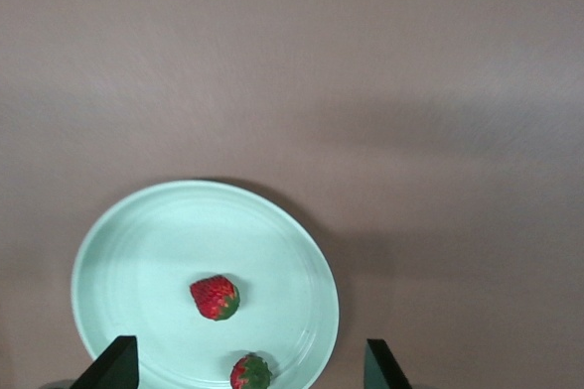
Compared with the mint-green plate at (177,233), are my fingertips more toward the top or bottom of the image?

bottom

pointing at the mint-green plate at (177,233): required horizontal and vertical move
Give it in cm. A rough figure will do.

left by 6, up by 4

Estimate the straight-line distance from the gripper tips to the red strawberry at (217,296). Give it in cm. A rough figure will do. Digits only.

11

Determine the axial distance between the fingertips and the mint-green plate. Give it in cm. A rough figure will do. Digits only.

13

